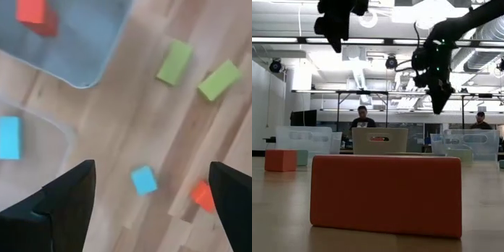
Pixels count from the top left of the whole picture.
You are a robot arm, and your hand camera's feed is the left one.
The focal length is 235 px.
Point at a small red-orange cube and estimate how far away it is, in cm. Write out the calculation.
Position in the image: (202, 195)
Edges: (197, 182), (204, 210)
Size in the image = √((204 - 197)² + (210 - 182)²) = 29 px
Physical size ≈ 4.3 cm
Distance = focal length × physical size / size in the image = 235 × 4.3 / 29 = 34.8 cm
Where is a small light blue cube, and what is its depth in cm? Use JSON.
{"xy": [143, 179], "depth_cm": 33.6}
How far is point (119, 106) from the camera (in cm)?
34.8
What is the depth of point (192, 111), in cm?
35.4
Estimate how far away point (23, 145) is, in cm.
34.7
